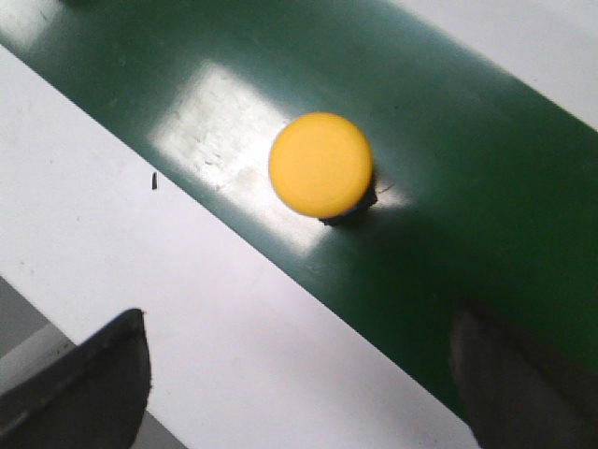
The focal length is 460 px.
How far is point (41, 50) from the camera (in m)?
0.247
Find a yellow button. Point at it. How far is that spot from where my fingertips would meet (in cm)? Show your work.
Where the fingertips would meet: at (304, 339), depth ≈ 11.7 cm
Yellow button: at (320, 154), depth ≈ 15.5 cm
Ahead = object depth - fingertip depth = 15.5 - 11.7 = 3.8 cm
Right of the fingertips ≈ 0.6 cm
Down from the fingertips ≈ -5.2 cm
Straight-line distance = √(ahead² + right² + down²) = √(3.8² + 0.6² + (-5.2)²) = 6.5 cm
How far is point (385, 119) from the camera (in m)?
0.225
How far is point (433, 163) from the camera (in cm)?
22.2
